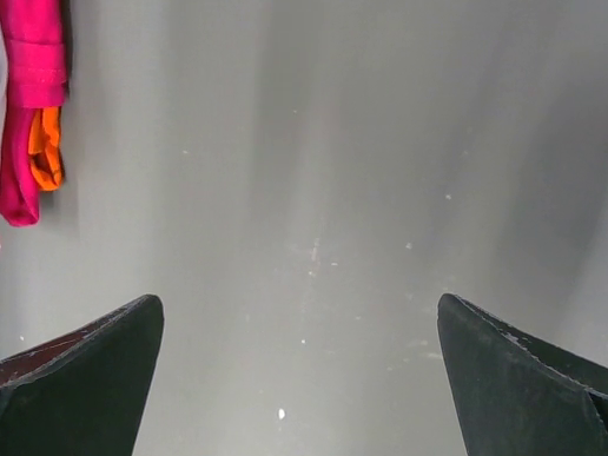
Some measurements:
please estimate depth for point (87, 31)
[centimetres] 28.1 centimetres.
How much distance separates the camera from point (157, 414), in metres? 0.324 metres.
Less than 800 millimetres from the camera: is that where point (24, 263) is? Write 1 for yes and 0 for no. 1
